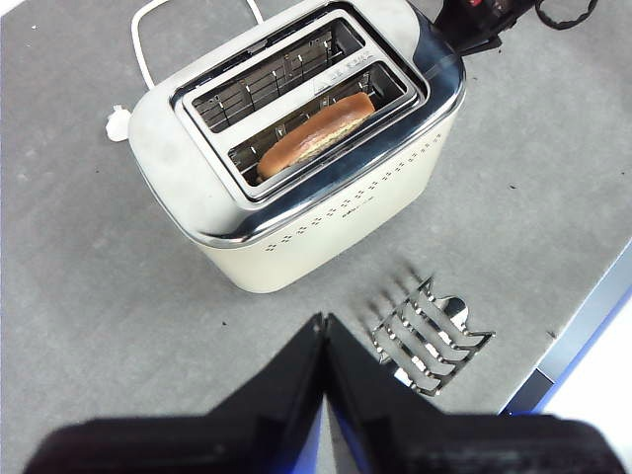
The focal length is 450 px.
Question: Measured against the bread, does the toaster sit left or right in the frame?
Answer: left

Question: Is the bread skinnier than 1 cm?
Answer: no

